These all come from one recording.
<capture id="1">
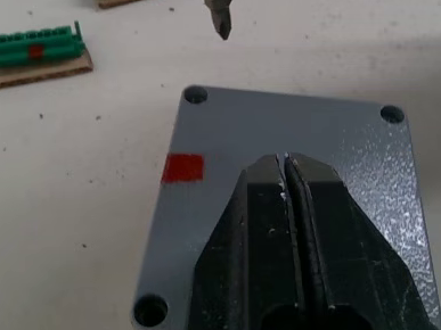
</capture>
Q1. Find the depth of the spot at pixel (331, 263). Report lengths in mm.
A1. 63

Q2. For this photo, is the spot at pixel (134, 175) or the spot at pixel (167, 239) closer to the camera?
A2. spot at pixel (167, 239)

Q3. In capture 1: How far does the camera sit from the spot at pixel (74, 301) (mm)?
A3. 160

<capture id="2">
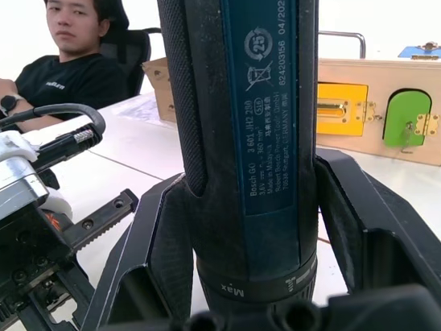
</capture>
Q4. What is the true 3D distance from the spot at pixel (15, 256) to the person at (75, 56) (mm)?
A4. 1030

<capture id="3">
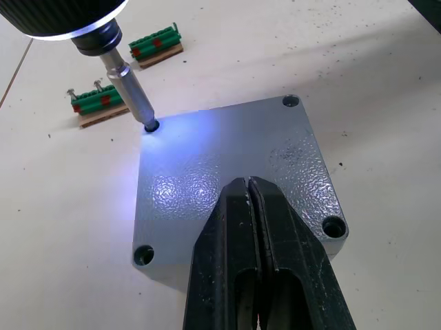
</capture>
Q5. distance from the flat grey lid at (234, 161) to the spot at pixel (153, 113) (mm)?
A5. 47

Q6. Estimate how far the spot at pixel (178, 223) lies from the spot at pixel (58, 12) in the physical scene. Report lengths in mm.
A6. 74

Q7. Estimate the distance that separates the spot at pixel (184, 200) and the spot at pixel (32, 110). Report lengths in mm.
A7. 216

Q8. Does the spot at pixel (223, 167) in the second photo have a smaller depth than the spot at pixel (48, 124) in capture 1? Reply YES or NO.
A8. YES

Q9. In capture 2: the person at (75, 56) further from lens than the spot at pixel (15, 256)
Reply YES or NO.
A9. YES

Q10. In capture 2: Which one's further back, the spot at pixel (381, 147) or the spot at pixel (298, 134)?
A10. spot at pixel (381, 147)

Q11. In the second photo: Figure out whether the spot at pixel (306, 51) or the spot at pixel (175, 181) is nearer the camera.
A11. spot at pixel (306, 51)

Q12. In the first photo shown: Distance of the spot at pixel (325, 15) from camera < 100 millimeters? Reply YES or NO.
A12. NO

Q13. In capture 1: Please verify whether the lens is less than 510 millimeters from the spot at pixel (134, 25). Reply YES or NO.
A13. YES

